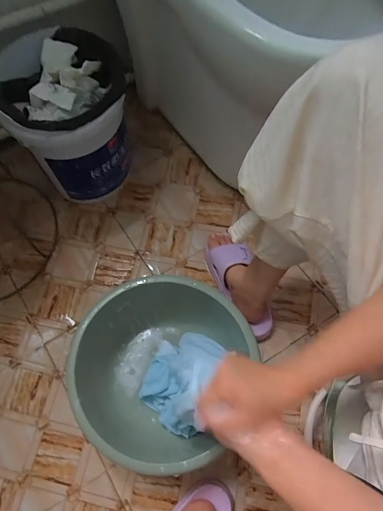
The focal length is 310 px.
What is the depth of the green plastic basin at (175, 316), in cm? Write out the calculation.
Opposite edges: (162, 275), (162, 476)
Actual span ~ 39.9 cm
Span in the image = 476 - 275 = 201 px
Depth = focal length * actual span / span in the image = 310 * 39.9 / 201 = 61.5 cm
